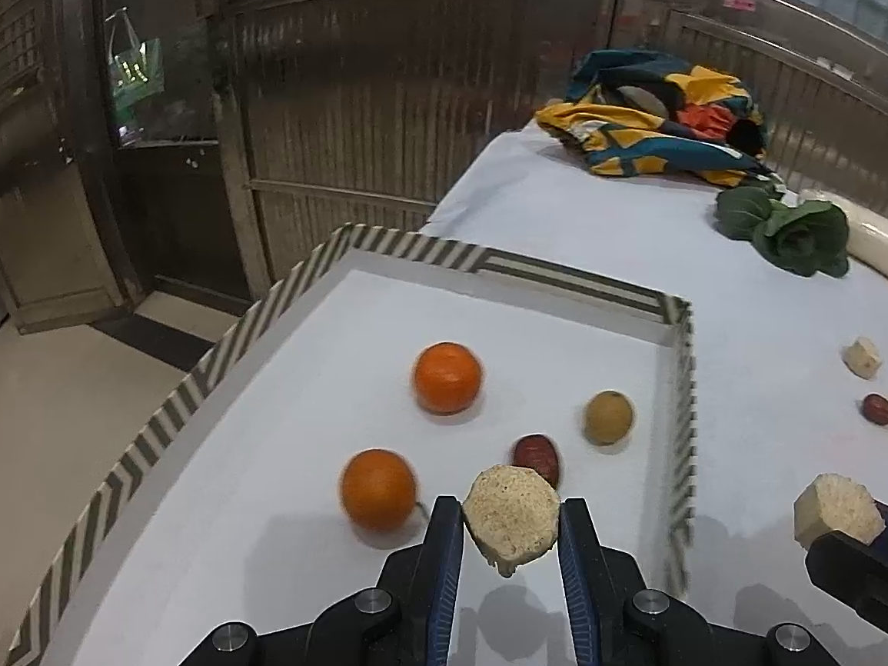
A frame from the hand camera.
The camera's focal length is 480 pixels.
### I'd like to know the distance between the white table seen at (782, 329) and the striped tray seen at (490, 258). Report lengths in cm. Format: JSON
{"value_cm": 23.0}

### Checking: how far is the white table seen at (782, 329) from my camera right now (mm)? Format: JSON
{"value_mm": 322}

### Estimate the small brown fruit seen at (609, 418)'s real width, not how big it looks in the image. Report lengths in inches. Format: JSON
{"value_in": 1.0}

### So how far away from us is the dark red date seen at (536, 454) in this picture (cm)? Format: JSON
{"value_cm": 20.1}

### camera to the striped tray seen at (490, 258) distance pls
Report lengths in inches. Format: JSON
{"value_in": 11.0}

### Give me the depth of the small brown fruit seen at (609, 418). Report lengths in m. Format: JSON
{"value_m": 0.217}

